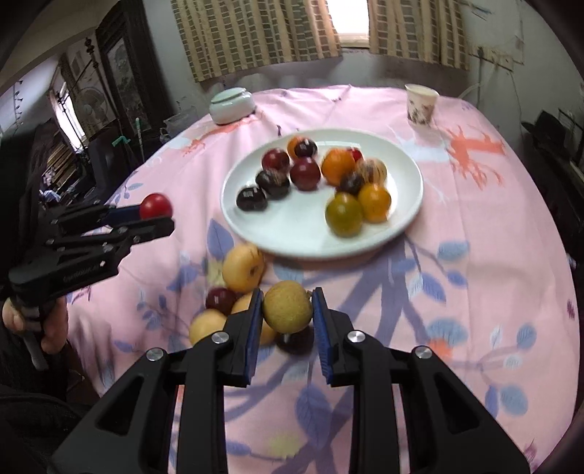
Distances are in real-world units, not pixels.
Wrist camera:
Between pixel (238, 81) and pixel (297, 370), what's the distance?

roughly 146.5cm

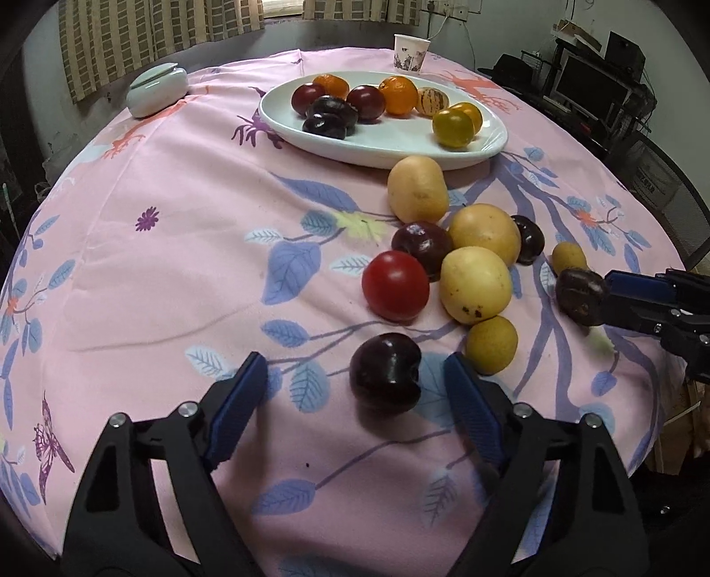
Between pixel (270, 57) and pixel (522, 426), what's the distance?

roughly 78.8cm

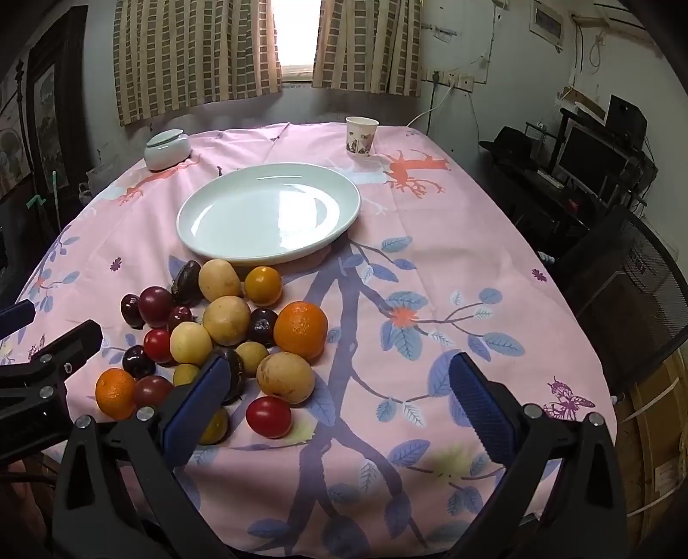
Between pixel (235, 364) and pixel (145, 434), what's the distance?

roughly 12.9cm

